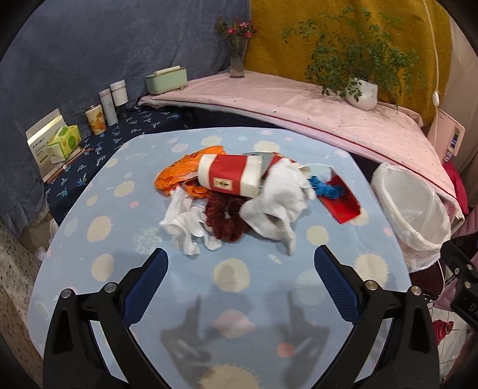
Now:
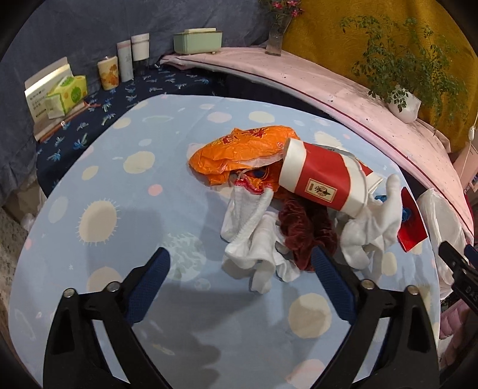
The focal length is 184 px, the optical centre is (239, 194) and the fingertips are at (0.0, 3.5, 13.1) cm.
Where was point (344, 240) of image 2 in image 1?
[241, 214]
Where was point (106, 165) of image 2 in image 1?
[103, 194]
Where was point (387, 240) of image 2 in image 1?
[291, 211]
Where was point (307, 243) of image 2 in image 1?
[216, 220]
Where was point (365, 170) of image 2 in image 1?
[274, 162]
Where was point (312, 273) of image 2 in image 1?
[232, 243]
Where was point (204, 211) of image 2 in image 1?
[162, 212]
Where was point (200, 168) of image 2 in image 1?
[158, 185]
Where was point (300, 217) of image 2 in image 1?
[213, 204]
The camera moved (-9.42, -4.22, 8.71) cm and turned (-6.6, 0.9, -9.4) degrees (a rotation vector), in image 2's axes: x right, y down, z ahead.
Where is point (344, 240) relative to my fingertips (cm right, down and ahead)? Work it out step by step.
Match in image 1: (241, 214)
Lens distortion: too large to triangulate
Depth ≈ 14.1 cm
Right of the camera ≈ 9.3 cm
Down from the camera ≈ 4.1 cm
Offset = (right, down, depth) − fingertips = (9.3, 4.1, 14.1) − (0.0, 3.5, 13.1) = (9.3, 0.6, 1.0) cm
Between the fingers? no
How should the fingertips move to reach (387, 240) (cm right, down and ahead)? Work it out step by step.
Match in image 1: (291, 211)
Lens distortion: too large to triangulate
Depth ≈ 14.1 cm
Right of the camera ≈ 15.4 cm
Down from the camera ≈ 4.8 cm
Offset = (right, down, depth) − fingertips = (15.4, 4.8, 14.1) − (0.0, 3.5, 13.1) = (15.4, 1.3, 1.0) cm
Between the fingers? no
